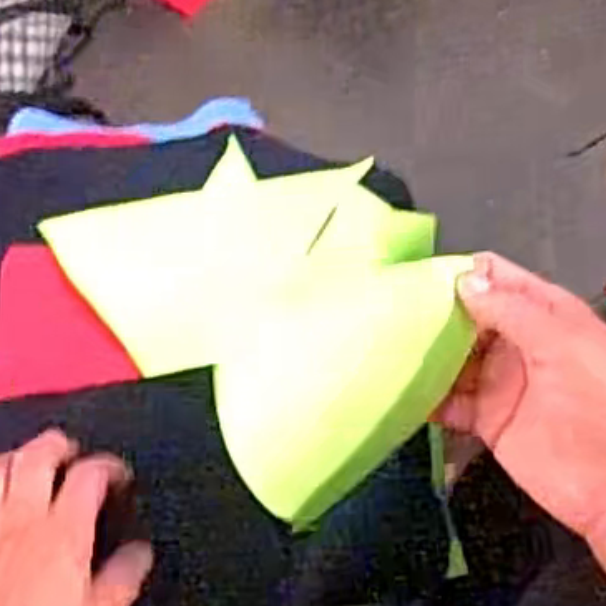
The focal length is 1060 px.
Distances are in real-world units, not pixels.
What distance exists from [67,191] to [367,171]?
18.2 centimetres

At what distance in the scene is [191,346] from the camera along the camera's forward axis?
1.936 ft

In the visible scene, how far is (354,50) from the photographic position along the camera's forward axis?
112.6cm

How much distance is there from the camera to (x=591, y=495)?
0.42 metres

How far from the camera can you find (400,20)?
1114 mm

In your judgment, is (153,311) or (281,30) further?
(281,30)

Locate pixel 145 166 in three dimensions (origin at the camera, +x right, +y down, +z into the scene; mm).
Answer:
(-95, -82, 627)

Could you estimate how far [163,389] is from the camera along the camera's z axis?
587 millimetres

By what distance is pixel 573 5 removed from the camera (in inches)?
45.48

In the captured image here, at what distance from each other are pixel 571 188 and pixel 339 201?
413 millimetres

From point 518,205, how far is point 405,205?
369 millimetres

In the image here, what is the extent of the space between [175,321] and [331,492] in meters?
0.15

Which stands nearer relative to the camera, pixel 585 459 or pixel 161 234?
pixel 585 459

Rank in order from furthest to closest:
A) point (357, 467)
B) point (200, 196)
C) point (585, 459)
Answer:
point (200, 196), point (357, 467), point (585, 459)

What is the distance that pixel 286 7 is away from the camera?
1125mm

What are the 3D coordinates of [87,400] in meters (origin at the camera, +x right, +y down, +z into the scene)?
(-0.119, 0.054, 0.584)

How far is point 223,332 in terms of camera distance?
592 mm

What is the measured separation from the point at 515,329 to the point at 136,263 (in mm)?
250

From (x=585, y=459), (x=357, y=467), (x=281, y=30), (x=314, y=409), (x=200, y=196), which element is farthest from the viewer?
(x=281, y=30)

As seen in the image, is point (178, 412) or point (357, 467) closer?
point (357, 467)

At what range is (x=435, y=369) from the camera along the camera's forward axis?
461mm

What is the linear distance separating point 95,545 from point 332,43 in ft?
2.44

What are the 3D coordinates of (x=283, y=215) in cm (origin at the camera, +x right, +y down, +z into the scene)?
(-1.2, -5.2, 62.2)
